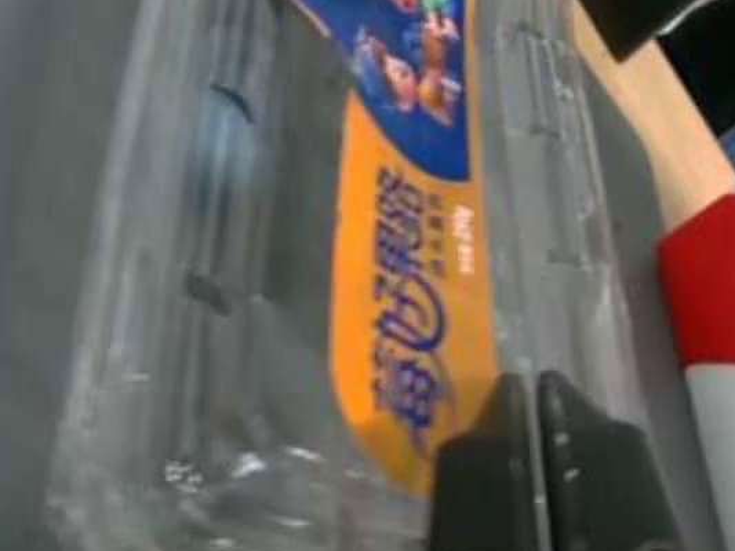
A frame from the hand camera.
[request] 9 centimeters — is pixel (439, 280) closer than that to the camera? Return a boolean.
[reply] False
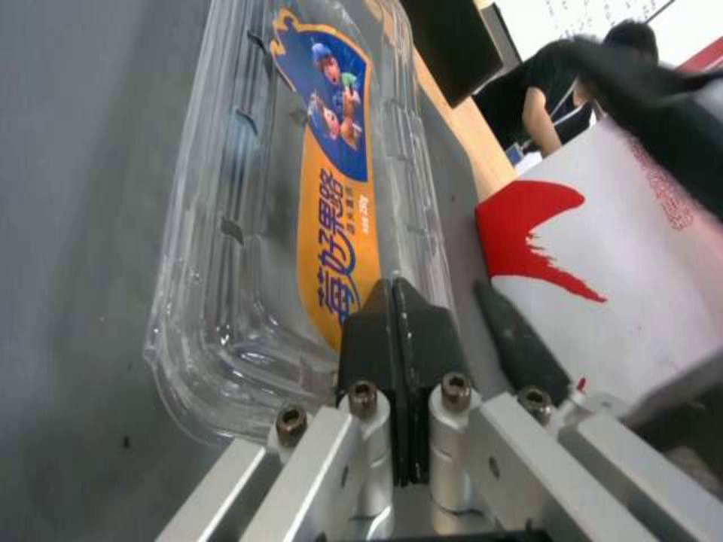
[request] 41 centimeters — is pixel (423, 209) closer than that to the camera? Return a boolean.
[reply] True
